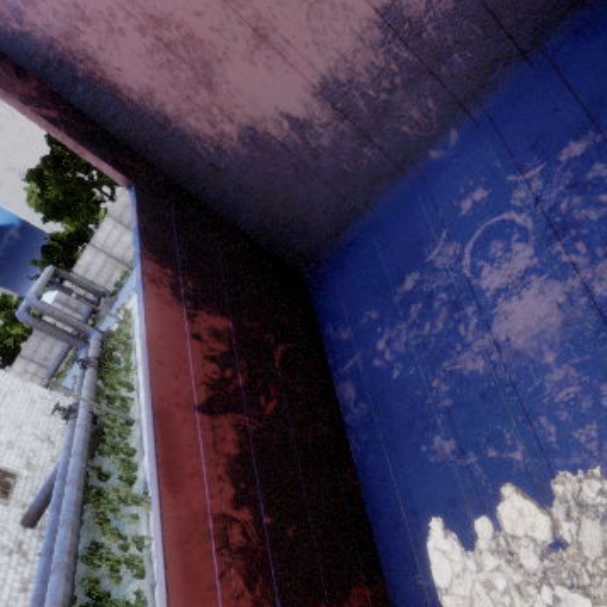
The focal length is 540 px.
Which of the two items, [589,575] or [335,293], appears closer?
[589,575]

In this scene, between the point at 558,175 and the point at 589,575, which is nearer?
the point at 589,575

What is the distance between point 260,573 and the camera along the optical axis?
2604mm

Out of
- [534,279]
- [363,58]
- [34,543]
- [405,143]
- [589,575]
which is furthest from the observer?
[34,543]

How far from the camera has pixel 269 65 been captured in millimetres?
3485

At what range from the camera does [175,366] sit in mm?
3069

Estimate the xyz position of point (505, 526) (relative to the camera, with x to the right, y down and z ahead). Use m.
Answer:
(1.01, 1.12, 2.52)

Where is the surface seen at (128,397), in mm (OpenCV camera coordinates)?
(-6936, 3889, 22656)

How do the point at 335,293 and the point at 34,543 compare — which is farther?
the point at 34,543

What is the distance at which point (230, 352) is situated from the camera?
11.1 ft

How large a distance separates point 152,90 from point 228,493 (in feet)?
8.28

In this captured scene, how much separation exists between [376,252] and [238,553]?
2175 millimetres

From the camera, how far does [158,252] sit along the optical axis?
353cm

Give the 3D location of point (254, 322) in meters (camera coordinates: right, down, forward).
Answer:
(-0.31, 0.14, 3.70)

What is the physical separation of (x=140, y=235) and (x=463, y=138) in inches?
82.3

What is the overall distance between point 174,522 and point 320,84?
264 centimetres

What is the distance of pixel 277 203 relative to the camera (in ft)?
13.3

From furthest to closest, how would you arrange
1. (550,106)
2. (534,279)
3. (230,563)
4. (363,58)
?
(363,58) → (550,106) → (534,279) → (230,563)

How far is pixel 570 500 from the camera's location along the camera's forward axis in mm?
2317

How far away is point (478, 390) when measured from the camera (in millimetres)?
2901

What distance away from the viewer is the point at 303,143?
147 inches

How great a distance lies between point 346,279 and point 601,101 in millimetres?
1954

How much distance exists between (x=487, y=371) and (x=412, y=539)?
1.07 metres
